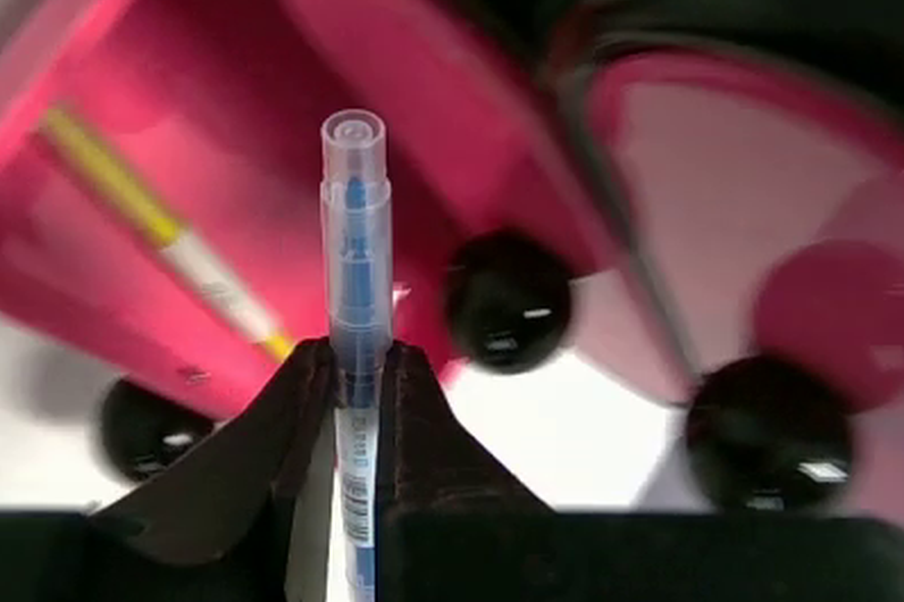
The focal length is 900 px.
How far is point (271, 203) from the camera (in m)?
0.24
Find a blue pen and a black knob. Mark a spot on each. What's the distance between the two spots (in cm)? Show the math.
Blue pen: pixel (353, 135), depth ≈ 12.2 cm
Black knob: pixel (509, 289), depth ≈ 18.0 cm
Gap in the image plane ≈ 3.7 cm
Depth gap = 18.0 - 12.2 = 5.8 cm
Distance = sqrt(gap in the image plane^2 + depth gap^2) = sqrt(3.7^2 + 5.8^2) = 6.9 cm
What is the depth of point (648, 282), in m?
0.16
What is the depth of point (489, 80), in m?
0.13
